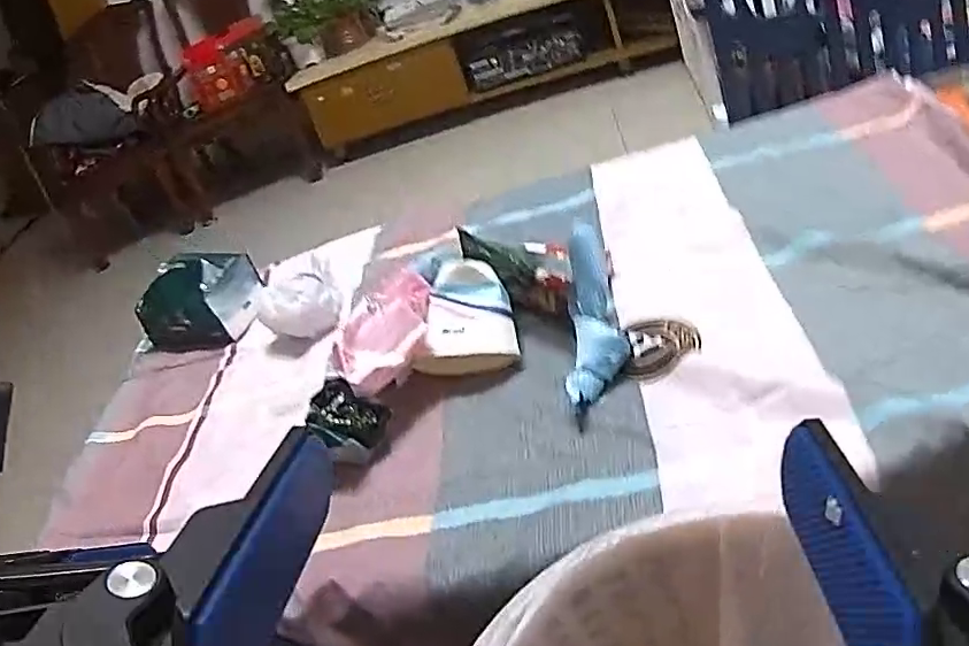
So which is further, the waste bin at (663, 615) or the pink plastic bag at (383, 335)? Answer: The pink plastic bag.
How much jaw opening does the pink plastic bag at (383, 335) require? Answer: 64 millimeters.
